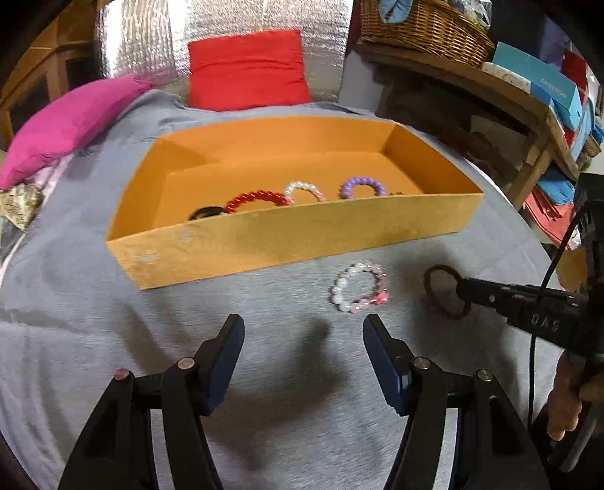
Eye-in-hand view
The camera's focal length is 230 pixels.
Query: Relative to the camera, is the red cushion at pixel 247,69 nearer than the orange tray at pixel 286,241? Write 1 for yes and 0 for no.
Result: 0
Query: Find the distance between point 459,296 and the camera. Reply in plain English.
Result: Depth: 16.3 cm.
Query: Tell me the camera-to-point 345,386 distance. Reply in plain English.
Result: That's 13.2 cm.
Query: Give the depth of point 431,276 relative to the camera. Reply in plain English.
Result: Depth: 19.4 cm.
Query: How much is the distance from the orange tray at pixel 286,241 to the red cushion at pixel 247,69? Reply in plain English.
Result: Close to 72.0 cm.
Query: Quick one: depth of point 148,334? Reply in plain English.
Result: Somewhere near 14.3 cm.
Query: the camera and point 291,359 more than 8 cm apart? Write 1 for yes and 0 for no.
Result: 1
